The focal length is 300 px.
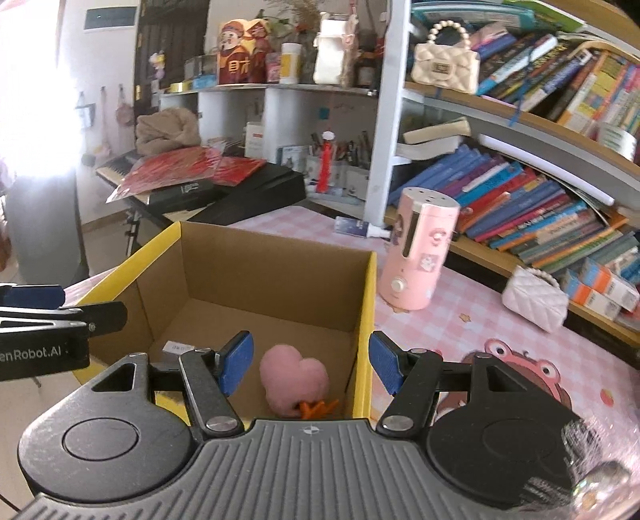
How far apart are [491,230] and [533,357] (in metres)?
0.29

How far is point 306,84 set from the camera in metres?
0.72

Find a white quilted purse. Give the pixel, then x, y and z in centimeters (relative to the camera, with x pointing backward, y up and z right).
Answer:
[533,298], at (-38.1, -5.3, 36.1)

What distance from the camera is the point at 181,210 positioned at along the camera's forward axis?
24.54 inches

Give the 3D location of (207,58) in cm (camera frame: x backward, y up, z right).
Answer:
(-88.7, 79.0, -39.3)

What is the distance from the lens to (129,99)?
1846 millimetres

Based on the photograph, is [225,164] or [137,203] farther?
[225,164]

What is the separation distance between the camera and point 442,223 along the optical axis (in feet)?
1.14

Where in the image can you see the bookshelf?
(519, 191)

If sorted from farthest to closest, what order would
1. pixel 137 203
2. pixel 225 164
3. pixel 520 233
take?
pixel 225 164, pixel 137 203, pixel 520 233

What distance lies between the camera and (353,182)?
2.633 feet

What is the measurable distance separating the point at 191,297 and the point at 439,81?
0.55 metres

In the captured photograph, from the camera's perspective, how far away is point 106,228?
2.10m

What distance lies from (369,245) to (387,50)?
393 mm

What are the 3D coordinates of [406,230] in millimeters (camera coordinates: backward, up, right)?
(-369, 46, 124)

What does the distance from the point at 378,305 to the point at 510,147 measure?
37.5 centimetres

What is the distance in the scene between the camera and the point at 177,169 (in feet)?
2.58

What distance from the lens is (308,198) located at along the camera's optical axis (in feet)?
2.60

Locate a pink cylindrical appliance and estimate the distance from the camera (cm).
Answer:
(420, 247), 36.5 cm

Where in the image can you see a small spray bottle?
(360, 228)

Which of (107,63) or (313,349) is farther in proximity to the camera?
(107,63)
